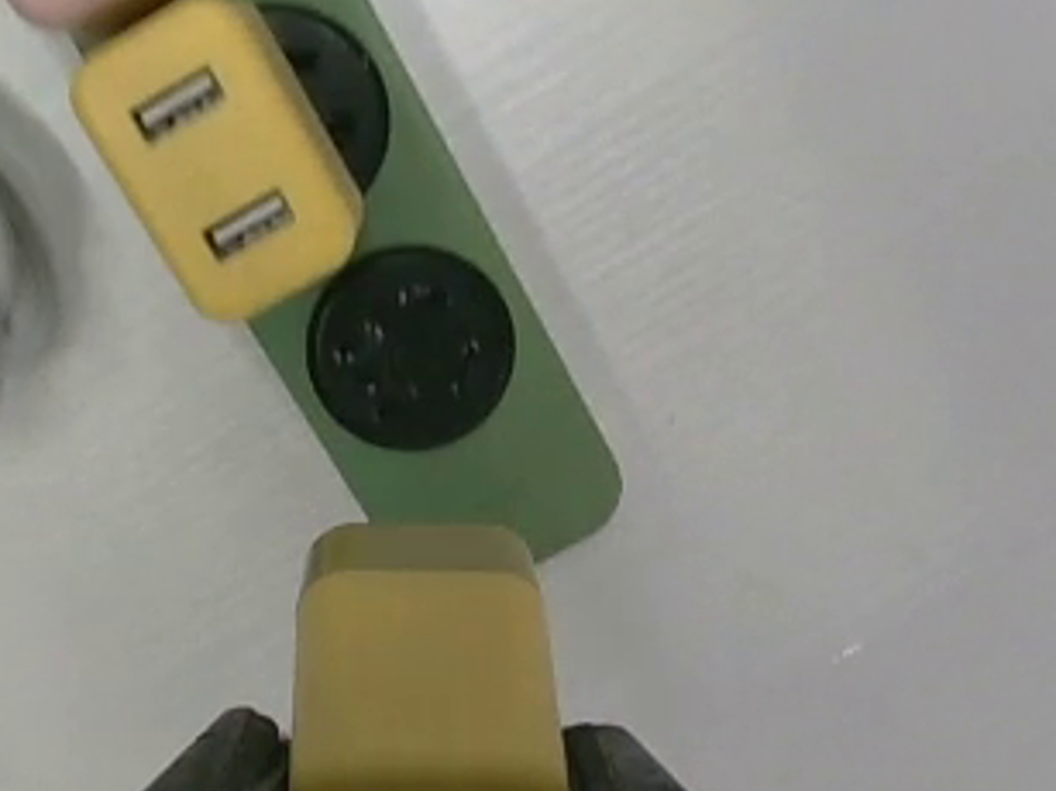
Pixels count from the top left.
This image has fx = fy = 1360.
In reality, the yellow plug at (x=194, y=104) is 2.7 cm wide.
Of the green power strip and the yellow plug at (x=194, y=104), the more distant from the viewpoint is the green power strip.
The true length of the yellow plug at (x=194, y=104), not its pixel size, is 4.0 cm.
